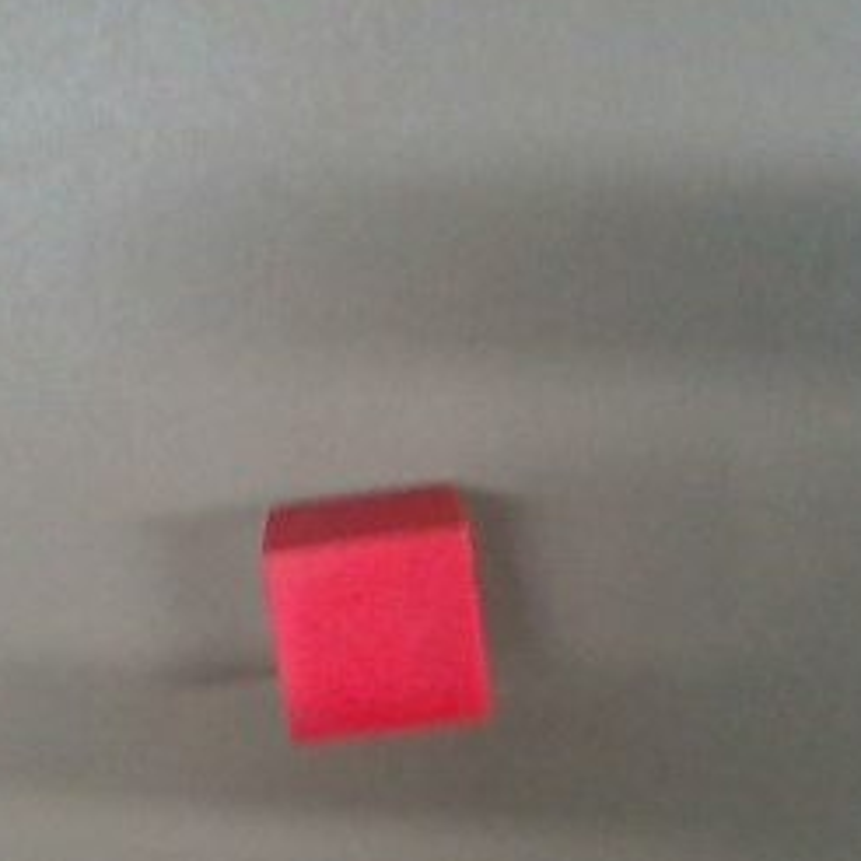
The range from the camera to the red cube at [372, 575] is twenty-three centimetres.
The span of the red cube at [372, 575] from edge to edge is three centimetres.
